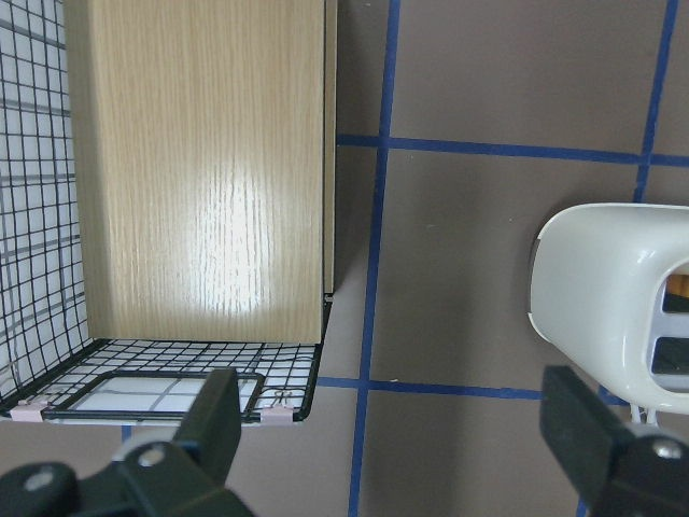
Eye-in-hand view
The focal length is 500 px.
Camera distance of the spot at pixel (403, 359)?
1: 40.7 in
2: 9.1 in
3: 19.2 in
3

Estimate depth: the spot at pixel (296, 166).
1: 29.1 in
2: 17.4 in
2

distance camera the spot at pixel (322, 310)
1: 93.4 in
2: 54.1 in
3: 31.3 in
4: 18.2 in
4

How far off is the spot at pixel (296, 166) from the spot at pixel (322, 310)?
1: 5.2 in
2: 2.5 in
1

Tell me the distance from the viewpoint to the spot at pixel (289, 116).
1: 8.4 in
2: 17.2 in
2

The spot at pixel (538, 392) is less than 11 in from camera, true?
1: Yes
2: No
2

